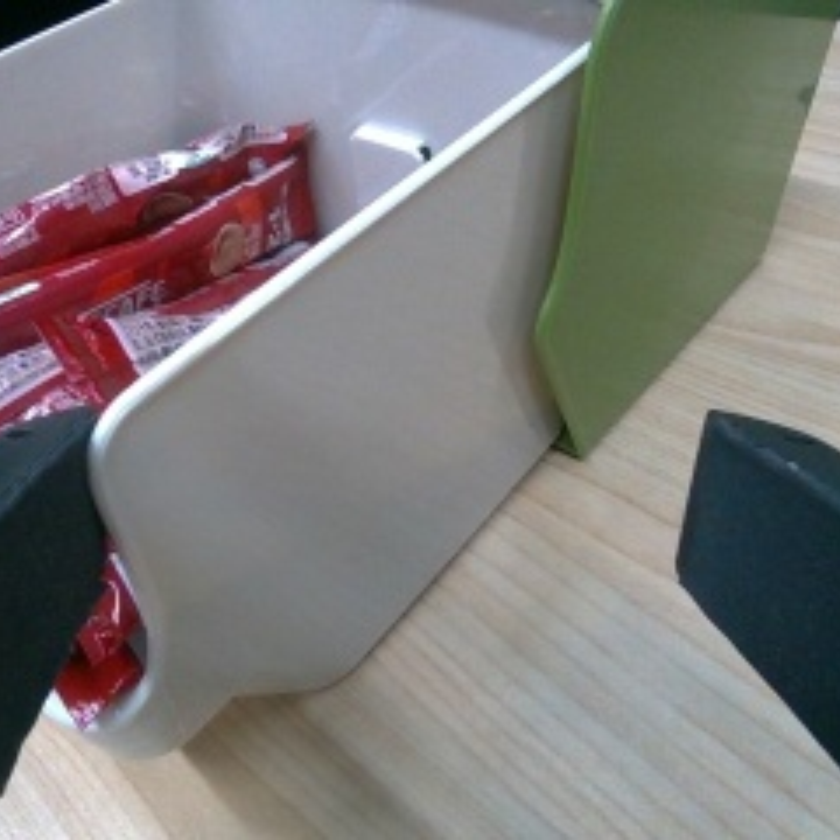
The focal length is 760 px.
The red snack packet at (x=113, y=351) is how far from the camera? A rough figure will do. 179 mm.
